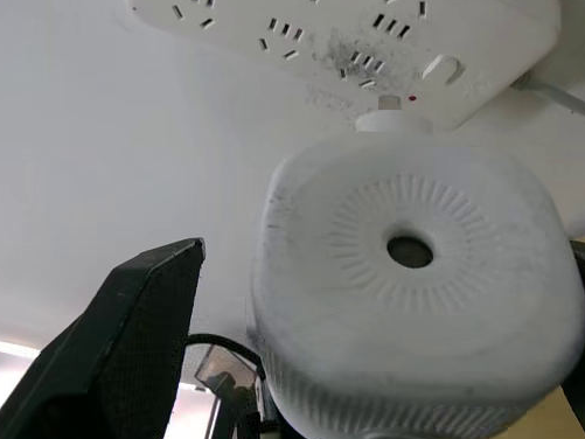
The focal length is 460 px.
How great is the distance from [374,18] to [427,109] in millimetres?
66

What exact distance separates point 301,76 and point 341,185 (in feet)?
0.499

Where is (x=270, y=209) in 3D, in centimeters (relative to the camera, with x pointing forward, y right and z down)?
(8.4, -0.4, -0.2)

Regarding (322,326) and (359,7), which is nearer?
(322,326)

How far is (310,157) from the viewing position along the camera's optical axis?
0.301 feet

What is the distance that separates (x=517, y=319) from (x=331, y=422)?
0.117 feet

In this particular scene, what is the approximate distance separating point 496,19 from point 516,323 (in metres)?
0.148

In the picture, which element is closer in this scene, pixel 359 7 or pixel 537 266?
pixel 537 266

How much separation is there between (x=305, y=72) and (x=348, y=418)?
0.180m

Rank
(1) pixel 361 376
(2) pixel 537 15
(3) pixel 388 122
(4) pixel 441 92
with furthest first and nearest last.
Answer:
(4) pixel 441 92 > (2) pixel 537 15 > (3) pixel 388 122 > (1) pixel 361 376

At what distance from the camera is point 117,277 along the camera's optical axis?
0.078m

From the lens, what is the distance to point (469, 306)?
0.242 feet

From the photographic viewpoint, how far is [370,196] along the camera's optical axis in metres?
0.086

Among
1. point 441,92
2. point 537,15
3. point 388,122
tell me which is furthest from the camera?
point 441,92

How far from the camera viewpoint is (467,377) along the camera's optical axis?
0.220 ft

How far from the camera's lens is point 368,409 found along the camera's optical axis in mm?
71

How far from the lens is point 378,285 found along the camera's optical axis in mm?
76

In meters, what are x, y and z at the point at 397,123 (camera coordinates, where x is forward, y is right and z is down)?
(0.110, 0.026, -0.024)

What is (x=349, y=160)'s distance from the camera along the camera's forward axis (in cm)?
9.0

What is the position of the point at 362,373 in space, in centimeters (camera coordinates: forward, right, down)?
(6.9, 1.0, 2.3)

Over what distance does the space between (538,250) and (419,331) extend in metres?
0.027

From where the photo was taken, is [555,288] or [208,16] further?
[208,16]

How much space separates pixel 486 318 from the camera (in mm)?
72
